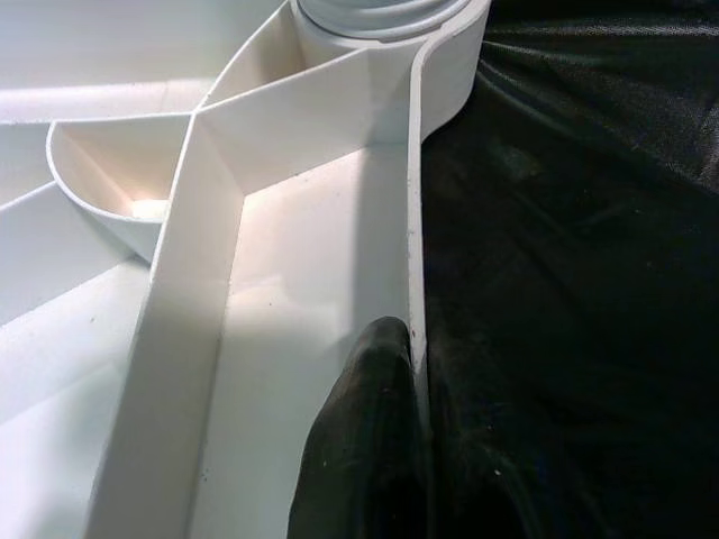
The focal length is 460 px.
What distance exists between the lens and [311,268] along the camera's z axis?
136 mm

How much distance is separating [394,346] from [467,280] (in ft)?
0.14

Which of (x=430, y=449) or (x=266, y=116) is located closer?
(x=430, y=449)

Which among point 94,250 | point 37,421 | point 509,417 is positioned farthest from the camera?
point 94,250

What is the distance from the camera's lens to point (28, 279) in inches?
5.81

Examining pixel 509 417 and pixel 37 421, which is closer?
pixel 509 417

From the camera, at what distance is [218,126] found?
0.14 m

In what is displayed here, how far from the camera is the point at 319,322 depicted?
127 millimetres

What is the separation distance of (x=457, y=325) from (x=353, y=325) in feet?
0.16

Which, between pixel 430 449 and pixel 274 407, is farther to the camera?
pixel 274 407

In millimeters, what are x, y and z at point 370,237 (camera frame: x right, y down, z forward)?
(2, -10, 137)

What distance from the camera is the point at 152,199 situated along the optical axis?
0.16m

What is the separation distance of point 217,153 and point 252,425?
0.277 ft

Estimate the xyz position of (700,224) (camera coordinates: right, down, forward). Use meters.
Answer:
(0.079, -0.011, 0.105)

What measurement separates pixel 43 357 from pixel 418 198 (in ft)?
0.44

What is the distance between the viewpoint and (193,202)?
0.13 m

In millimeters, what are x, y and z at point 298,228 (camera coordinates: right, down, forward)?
(-19, -12, 132)

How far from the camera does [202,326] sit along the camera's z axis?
0.405 feet

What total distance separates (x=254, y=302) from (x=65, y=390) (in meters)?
0.05

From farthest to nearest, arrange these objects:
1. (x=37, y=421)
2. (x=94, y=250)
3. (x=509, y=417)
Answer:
(x=94, y=250) → (x=37, y=421) → (x=509, y=417)

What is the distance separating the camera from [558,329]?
9.8 cm

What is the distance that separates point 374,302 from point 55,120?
124mm

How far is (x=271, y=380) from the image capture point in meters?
0.12
